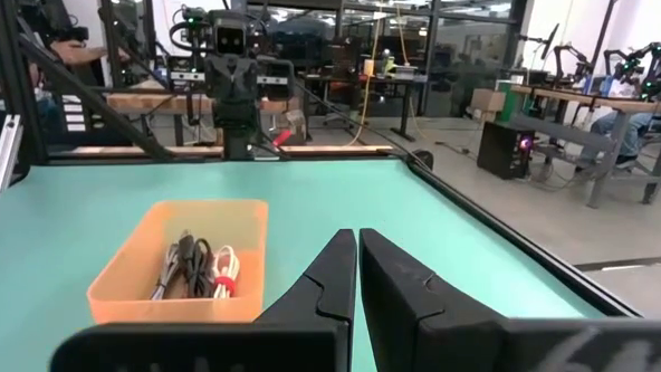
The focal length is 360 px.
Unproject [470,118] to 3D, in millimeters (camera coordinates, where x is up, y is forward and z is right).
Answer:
(982, 5276, 2053)

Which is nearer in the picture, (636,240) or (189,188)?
(189,188)

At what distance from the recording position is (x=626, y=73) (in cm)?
265.1

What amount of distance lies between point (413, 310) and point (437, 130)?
4861 millimetres

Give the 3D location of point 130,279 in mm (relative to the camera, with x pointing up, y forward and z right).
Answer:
(-83, 316, -176)

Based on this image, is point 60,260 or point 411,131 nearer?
point 60,260

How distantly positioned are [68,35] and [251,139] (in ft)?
5.403

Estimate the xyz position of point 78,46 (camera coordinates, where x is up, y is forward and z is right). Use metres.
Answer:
(0.697, 1.779, -1.258)

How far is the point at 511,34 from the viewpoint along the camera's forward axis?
4.801 metres

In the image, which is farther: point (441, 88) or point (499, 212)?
point (441, 88)

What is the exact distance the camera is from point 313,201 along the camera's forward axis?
570 mm

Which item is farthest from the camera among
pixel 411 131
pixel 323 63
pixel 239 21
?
pixel 411 131

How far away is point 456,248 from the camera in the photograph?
456mm

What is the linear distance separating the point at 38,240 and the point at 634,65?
3557 mm

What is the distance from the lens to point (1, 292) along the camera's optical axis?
0.340m

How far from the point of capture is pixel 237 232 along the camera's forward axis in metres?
0.413

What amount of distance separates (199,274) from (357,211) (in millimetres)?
261

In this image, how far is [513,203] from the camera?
8.640ft

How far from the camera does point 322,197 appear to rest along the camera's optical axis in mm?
586

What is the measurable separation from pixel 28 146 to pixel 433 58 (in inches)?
189.14

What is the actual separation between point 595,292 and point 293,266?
0.316m

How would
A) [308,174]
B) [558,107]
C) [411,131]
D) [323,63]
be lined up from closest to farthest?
[308,174] < [558,107] < [323,63] < [411,131]

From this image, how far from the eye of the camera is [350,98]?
4029 mm
